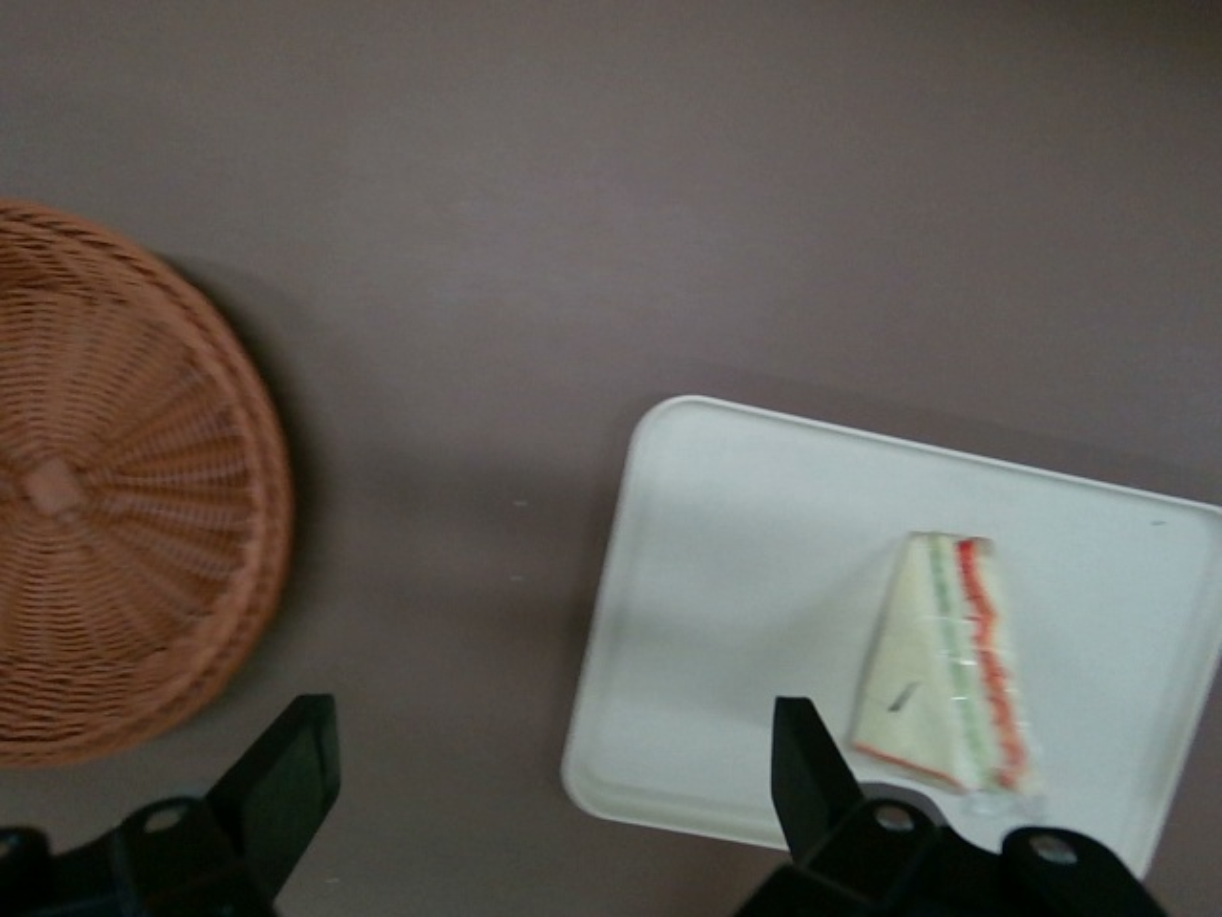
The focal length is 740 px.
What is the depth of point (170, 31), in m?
0.393
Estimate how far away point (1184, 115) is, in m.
0.411
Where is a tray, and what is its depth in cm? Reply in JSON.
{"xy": [760, 520], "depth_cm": 43.7}
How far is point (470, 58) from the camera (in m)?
0.398
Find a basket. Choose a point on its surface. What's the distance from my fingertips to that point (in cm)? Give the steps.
Where the fingertips would meet: at (561, 706), depth ≈ 16.3 cm
Basket: at (146, 488), depth ≈ 41.5 cm
Ahead = object depth - fingertip depth = 41.5 - 16.3 = 25.2 cm
Right of the fingertips ≈ -25.3 cm
Down from the fingertips ≈ -4.1 cm
Straight-line distance = sqrt(ahead^2 + right^2 + down^2) = sqrt(25.2^2 + (-25.3)^2 + (-4.1)^2) = 35.9 cm
